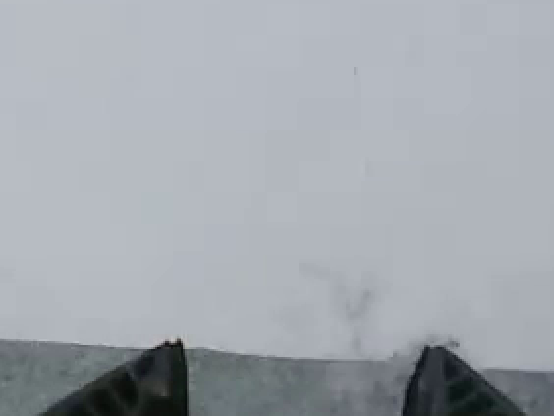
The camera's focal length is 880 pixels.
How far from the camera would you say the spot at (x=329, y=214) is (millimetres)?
About 447 millimetres from the camera.
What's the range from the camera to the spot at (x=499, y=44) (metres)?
0.363 metres or so.
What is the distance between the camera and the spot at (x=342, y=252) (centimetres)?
I'd say 45.9 centimetres.
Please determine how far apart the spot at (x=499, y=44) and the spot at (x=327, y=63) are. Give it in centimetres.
Straight line: 7.5 centimetres.
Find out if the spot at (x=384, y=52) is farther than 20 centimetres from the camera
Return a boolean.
true
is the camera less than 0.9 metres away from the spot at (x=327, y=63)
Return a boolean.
true
